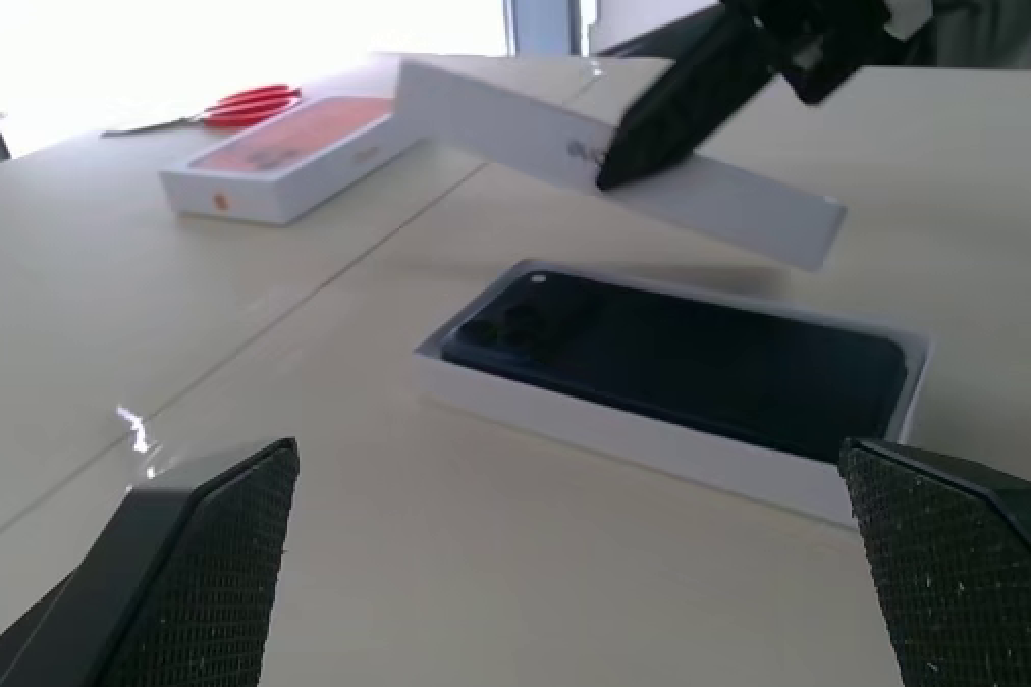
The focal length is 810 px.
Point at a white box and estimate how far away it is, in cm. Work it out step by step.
Location: (553, 145)
Endpoints: (398, 90), (833, 240)
Span in the image = √((833 - 398)² + (240 - 90)²) = 460 px
Real span ≈ 18.3 cm
Distance from the camera = focal length × real span / span in the image = 810 × 18.3 / 460 = 32.2 cm
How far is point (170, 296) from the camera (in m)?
0.411
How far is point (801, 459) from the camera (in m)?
0.238
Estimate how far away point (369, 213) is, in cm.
47.4
